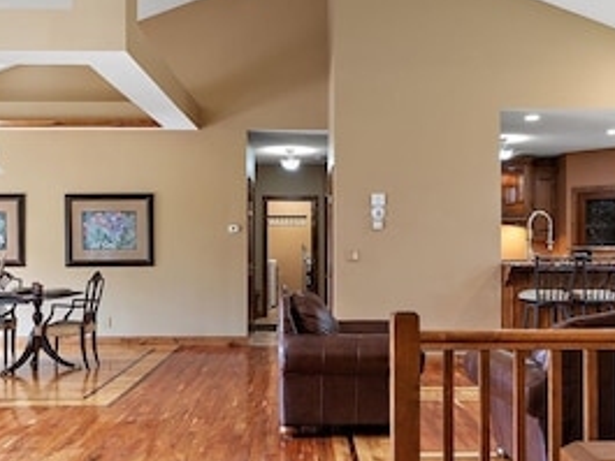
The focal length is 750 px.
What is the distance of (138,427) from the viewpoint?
192 inches

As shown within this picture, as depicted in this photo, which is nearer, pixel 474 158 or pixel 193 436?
pixel 193 436

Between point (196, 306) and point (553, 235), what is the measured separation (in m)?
5.14

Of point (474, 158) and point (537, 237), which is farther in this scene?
point (537, 237)

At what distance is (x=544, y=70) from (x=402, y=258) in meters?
2.24

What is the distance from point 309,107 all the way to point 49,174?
10.5 feet

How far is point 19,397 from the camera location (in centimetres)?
581

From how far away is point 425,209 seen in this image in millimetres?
7242

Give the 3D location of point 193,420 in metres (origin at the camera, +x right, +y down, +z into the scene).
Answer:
(-0.78, 1.30, 5.12)

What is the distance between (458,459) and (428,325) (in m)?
3.09

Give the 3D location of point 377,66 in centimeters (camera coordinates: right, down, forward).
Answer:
(66, -157, 728)

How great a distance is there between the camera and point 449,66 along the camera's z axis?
7286 mm

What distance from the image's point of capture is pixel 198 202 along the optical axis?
9.00 metres

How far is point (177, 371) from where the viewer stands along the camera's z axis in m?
7.12

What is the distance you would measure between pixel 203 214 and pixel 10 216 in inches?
90.4

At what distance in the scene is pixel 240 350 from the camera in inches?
340

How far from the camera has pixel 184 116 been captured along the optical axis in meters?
7.99

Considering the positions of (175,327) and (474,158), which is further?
(175,327)

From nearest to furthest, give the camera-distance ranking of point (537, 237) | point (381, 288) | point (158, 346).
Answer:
point (381, 288)
point (158, 346)
point (537, 237)

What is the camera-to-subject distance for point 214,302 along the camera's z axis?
904cm

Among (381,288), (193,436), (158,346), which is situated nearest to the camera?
(193,436)

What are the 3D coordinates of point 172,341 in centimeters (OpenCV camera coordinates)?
(-161, 134, 897)

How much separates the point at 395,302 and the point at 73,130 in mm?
4409
